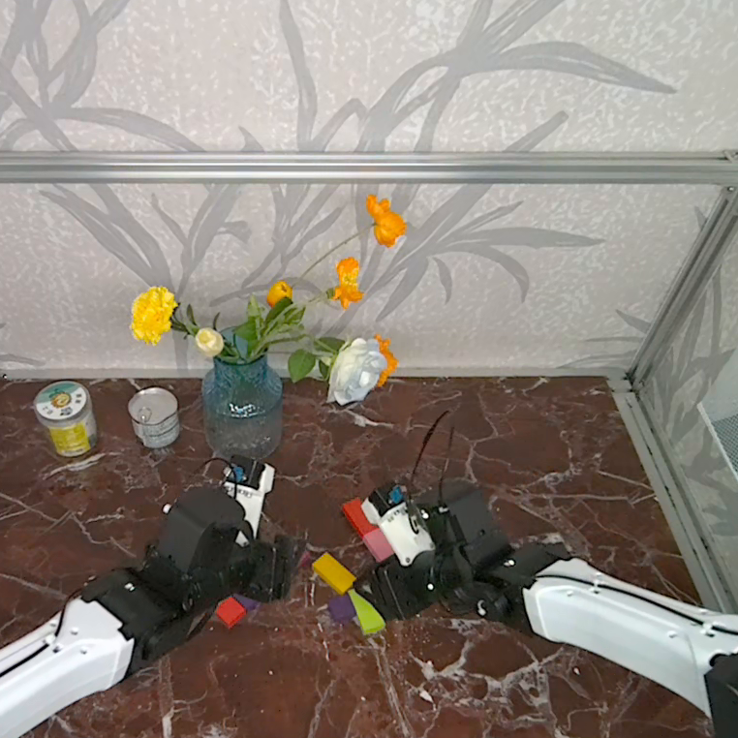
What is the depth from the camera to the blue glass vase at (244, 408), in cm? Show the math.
Real span ~ 11.7 cm
Edges: (204, 408), (284, 408)
Apparent span = 284 - 204 = 80 px
Focal length ~ 710 px
Distance from the camera = focal length * real span / apparent span = 710 * 11.7 / 80 = 103.8 cm
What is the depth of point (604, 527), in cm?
104.3
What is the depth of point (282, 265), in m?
1.118
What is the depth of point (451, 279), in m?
1.135
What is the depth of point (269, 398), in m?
1.043
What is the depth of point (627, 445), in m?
1.143
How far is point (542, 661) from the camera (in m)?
0.912
